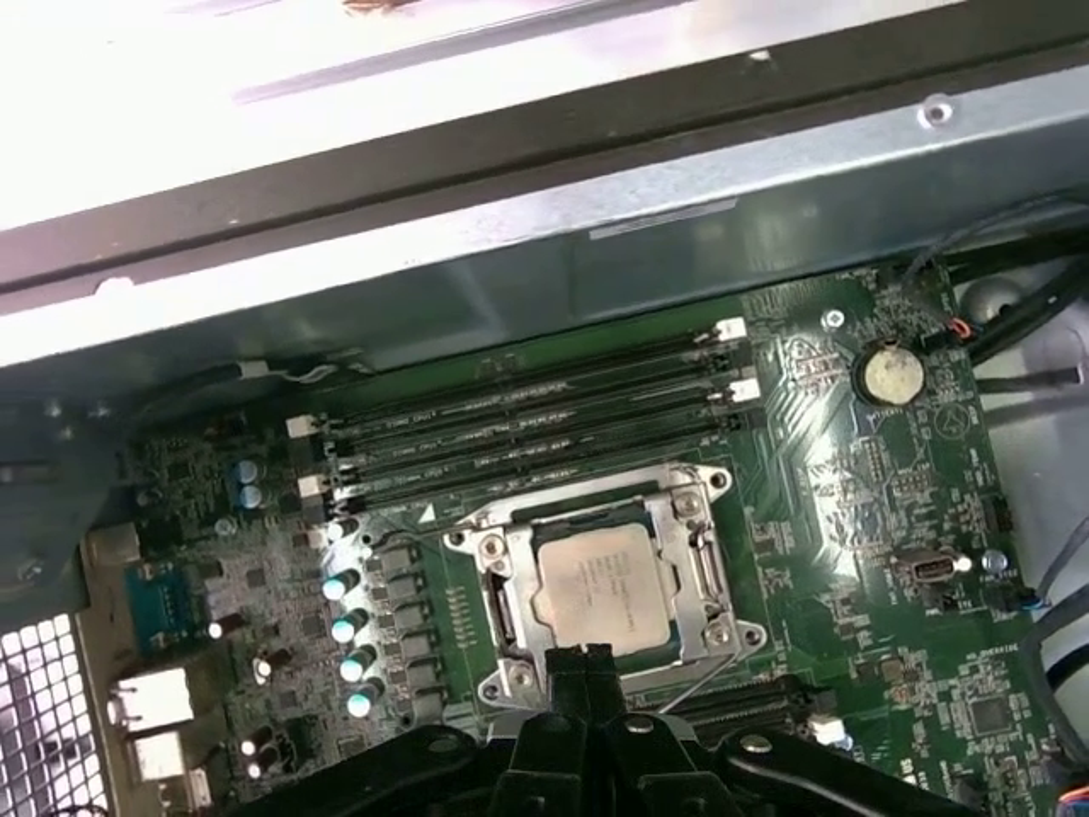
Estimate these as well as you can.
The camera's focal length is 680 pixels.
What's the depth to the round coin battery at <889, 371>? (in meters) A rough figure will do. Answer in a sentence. The range from the camera to the round coin battery at <889, 371> is 0.23m.
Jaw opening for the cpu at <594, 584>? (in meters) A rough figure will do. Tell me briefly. The cpu at <594, 584> is approximately 0.04m in width.
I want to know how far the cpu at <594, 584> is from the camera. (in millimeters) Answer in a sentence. In this image, the depth of the cpu at <594, 584> is roughly 229mm.
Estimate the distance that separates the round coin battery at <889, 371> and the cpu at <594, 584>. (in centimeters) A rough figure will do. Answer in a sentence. The direct distance between the round coin battery at <889, 371> and the cpu at <594, 584> works out to 12cm.
